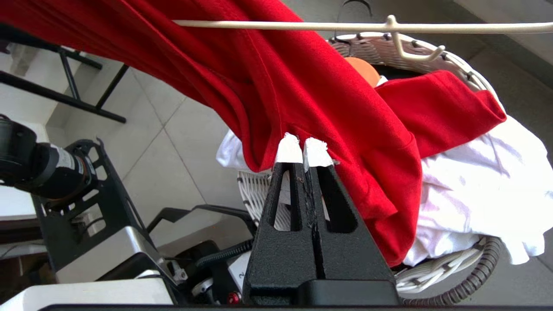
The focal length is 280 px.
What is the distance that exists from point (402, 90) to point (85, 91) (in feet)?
5.235

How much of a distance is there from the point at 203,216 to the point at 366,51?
0.480 metres

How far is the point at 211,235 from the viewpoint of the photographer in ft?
2.012

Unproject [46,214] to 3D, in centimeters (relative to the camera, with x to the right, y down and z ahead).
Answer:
(-42.5, 10.9, 51.2)

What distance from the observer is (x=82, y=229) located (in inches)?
19.48

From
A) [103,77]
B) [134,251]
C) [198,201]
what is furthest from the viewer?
[103,77]

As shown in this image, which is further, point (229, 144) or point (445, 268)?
point (229, 144)

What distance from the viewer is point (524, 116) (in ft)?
1.838

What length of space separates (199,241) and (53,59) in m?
1.207

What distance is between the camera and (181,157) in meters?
1.054

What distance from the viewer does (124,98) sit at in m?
1.279

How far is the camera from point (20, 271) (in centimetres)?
138.4

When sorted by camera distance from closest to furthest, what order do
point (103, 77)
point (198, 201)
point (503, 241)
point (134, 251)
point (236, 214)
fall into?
1. point (503, 241)
2. point (134, 251)
3. point (236, 214)
4. point (198, 201)
5. point (103, 77)

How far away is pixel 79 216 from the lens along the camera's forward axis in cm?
50.8

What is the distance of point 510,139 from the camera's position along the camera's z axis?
0.911ft

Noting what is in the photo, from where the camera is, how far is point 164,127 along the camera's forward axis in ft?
3.675

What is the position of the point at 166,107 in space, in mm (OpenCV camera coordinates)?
(-444, -195, 1126)

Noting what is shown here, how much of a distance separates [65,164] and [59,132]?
1403 millimetres

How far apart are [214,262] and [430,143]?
1.584 ft

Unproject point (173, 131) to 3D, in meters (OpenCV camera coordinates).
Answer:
(-0.405, -0.096, 1.091)

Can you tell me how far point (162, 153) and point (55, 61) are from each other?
0.700 meters

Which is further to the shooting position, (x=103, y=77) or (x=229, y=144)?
(x=103, y=77)
